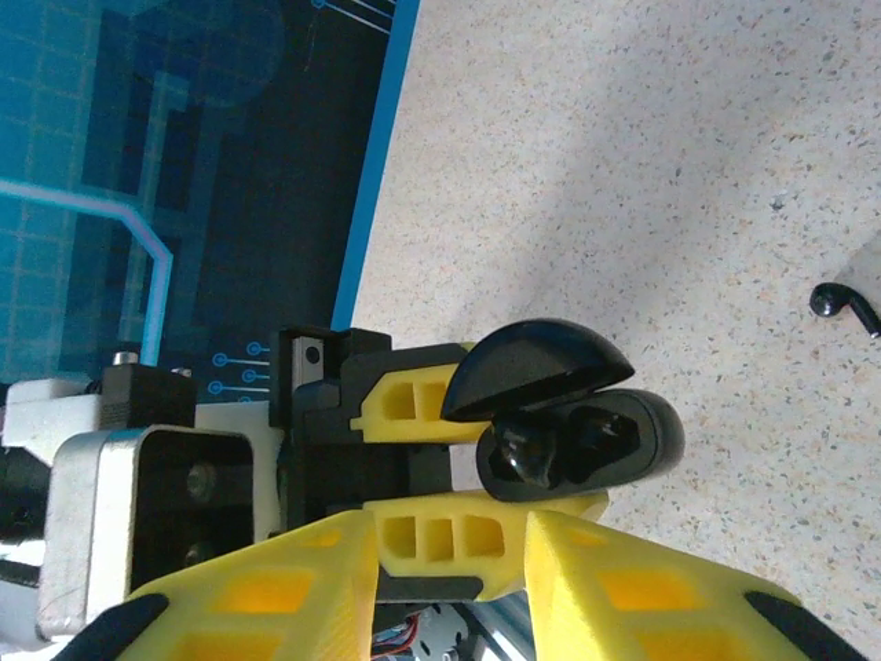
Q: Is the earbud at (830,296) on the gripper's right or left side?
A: right
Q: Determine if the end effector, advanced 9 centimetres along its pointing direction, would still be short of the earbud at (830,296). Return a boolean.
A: true
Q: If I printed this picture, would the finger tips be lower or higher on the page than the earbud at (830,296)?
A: lower
